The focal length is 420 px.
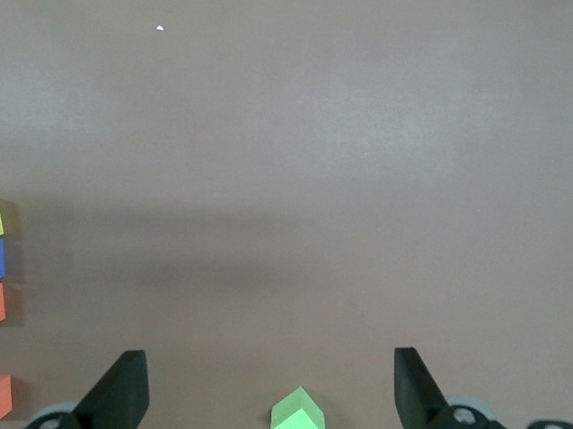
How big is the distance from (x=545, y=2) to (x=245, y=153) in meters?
0.49

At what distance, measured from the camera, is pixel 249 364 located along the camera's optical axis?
686mm

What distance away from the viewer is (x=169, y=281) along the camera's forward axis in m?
0.67

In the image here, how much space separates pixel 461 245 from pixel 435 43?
0.31 meters

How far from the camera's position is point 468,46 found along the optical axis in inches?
23.64

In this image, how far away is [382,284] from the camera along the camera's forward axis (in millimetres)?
657

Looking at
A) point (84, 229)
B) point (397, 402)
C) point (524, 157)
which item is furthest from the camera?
point (84, 229)

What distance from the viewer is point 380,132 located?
625mm

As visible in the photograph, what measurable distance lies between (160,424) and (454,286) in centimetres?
53.0

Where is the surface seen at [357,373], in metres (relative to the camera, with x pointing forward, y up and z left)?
(0.679, -0.255, -0.115)

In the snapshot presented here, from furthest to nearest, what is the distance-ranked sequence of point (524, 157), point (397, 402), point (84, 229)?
point (84, 229), point (524, 157), point (397, 402)

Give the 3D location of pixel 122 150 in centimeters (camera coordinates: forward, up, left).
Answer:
(64.8, 10.0, 25.2)

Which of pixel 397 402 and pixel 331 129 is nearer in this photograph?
pixel 397 402

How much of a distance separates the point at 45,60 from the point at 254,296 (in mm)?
483

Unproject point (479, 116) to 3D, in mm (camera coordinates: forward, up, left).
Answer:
(614, 148, -289)

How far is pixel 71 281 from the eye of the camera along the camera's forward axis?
0.68 m

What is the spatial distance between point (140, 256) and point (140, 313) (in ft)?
0.31

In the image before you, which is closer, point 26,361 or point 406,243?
point 406,243

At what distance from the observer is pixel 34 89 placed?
64.2cm

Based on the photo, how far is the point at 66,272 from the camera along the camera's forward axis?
2.230ft

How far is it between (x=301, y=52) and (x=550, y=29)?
369mm

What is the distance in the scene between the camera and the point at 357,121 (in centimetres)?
62.4

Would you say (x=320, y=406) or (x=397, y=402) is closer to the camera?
(x=397, y=402)
